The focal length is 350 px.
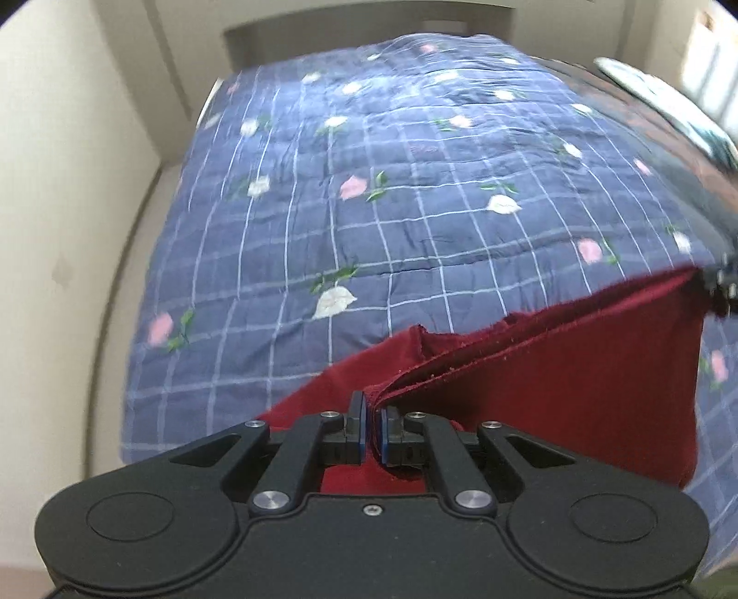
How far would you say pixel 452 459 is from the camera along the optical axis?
0.252 feet

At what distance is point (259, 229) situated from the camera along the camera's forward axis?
18.67 inches

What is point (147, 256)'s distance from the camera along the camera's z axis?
1.226m

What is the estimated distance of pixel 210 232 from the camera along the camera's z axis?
1.573 ft

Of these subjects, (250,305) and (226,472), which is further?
(250,305)

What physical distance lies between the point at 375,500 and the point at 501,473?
36 mm

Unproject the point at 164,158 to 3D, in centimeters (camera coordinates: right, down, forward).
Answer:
(-116.5, -88.8, 151.5)

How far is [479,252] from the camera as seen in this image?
433 mm

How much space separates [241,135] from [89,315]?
0.924m

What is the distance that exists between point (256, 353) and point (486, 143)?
52.6 cm

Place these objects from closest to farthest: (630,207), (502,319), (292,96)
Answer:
(502,319) < (630,207) < (292,96)

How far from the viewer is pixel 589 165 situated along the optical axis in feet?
1.665

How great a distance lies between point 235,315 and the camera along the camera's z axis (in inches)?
15.81

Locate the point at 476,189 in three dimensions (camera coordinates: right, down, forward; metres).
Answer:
(0.158, -0.199, 0.492)

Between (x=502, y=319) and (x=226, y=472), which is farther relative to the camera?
(x=502, y=319)

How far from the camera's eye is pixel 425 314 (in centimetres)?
38.9

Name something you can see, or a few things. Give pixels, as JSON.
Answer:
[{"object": "dark red garment", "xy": [577, 368]}]

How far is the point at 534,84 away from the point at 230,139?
765 millimetres
